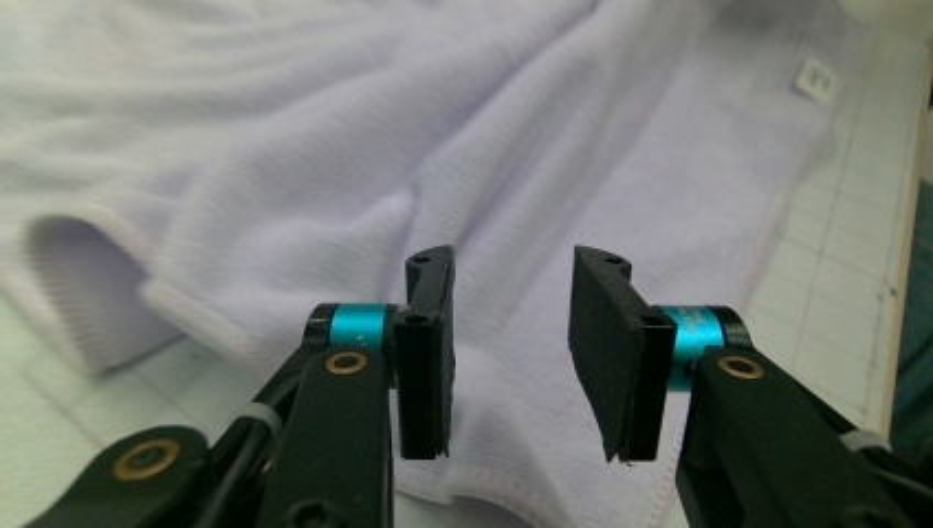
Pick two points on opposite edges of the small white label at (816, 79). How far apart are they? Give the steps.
Real size ≈ 2.0 cm
Opposite edges: (801, 71), (835, 91)
Size in pixels = sqrt((835 - 801)^2 + (91 - 71)^2) = 39 px
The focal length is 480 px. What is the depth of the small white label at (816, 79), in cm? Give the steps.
Depth = focal length * real size / size in pixels = 480 * 2.0 / 39 = 24.6 cm
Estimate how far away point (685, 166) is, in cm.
21.2
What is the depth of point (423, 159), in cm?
19.5
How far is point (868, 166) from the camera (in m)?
0.22
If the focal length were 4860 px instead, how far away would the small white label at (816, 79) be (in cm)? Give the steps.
Depth = focal length * real size / size in pixels = 4860 * 2.0 / 39 = 249.2 cm
